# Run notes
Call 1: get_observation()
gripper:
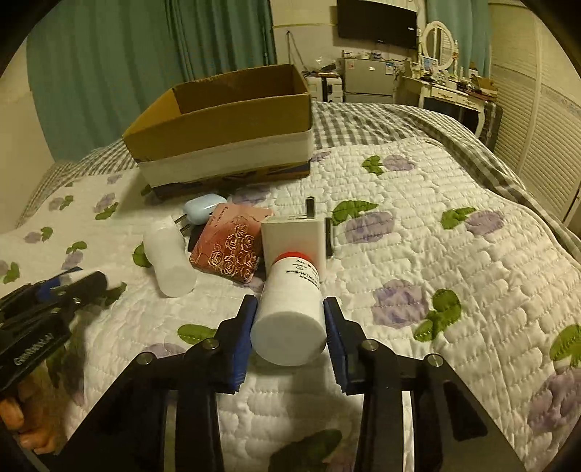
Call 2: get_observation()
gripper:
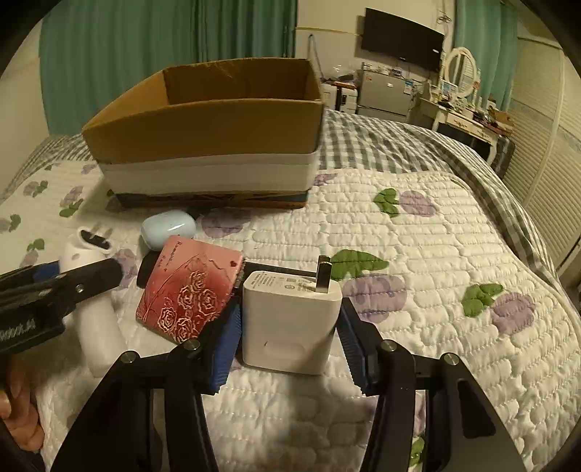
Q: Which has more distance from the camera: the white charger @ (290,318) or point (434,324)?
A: Point (434,324).
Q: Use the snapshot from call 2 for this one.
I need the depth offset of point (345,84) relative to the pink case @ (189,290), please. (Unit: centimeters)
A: 111.6 centimeters.
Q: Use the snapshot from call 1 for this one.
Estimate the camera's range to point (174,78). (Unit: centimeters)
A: 141.4 centimeters.
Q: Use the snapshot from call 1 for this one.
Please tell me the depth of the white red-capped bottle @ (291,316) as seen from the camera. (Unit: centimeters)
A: 8.7 centimeters.
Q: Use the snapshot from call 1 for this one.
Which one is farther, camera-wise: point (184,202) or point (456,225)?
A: Point (184,202).
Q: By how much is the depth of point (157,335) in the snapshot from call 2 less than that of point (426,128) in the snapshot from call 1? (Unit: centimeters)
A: 17.8 centimeters.
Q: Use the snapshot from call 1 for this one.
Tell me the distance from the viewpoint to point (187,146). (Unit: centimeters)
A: 20.0 centimeters.
